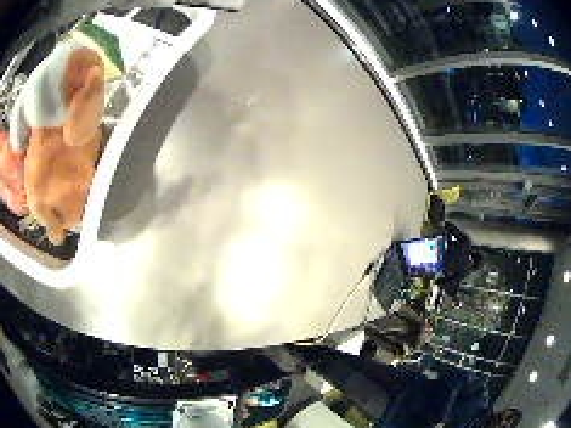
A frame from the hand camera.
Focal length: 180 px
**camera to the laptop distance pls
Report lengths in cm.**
76.6

